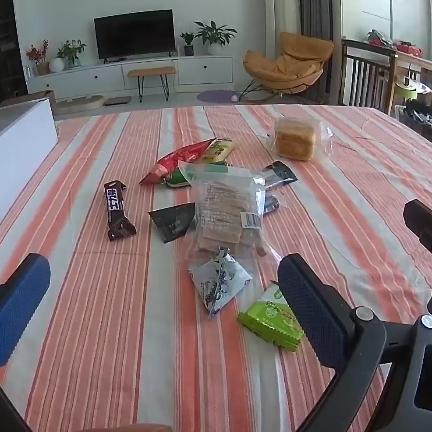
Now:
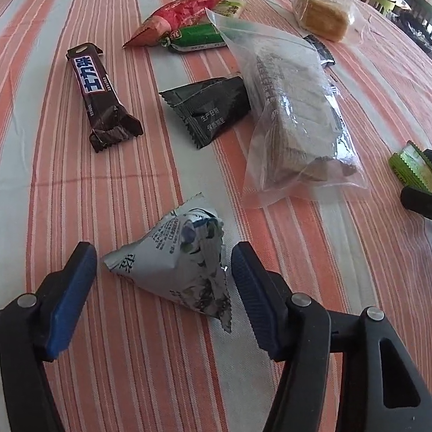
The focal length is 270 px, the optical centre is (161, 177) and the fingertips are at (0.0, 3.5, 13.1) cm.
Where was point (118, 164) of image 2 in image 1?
[120, 247]
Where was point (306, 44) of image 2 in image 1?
[252, 174]
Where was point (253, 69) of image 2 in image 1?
[198, 197]
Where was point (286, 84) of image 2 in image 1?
[214, 203]
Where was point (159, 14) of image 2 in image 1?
[160, 162]
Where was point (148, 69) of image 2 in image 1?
[151, 198]
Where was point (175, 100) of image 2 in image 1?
[156, 217]
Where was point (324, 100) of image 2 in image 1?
[245, 210]
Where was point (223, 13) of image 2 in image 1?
[209, 156]
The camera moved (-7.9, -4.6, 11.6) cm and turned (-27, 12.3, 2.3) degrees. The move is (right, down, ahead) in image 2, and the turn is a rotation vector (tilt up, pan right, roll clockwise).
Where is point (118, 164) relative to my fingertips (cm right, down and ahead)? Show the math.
Same point in image 1: (120, 247)
Lens distortion: small
With the camera's turn undone = (120, 247) rotated by (27, -12.3, -2.3) degrees = (58, 120)
Parallax in x = 58 - 118 = -60 px
Pixels from centre = 58 - 161 = -103 px
Depth = (focal length · move right - pixels from centre · move ahead) / parallax = (270 · (-7.9) - (-103) · 11.6) / (-60) = (-2133 - (-1194.8)) / (-60) = -938.2 / (-60) = 15.6 cm
Right of the camera = (x - centre x) · depth / focal length = (118 - 161) · 15.6 / 270 = -2.5 cm
Down from the camera = (y - centre y) · depth / focal length = (164 - 177) · 15.6 / 270 = -0.8 cm
From the fingertips = (right, down, depth) - fingertips = (-2.5, -0.8, 15.6) - (0.0, 3.5, 13.1) = (-2.5, -4.3, 2.5) cm
Between the fingers? no
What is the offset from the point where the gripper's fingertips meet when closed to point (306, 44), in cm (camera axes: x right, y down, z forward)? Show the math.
Same point in image 1: (252, 174)
Lens distortion: too large to triangulate
Depth ≈ 17.0 cm
Right of the camera ≈ 11.3 cm
Down from the camera ≈ -10.3 cm
From the fingertips = (right, down, depth) - fingertips = (11.3, -10.3, 17.0) - (0.0, 3.5, 13.1) = (11.3, -13.8, 3.9) cm
Between the fingers? no
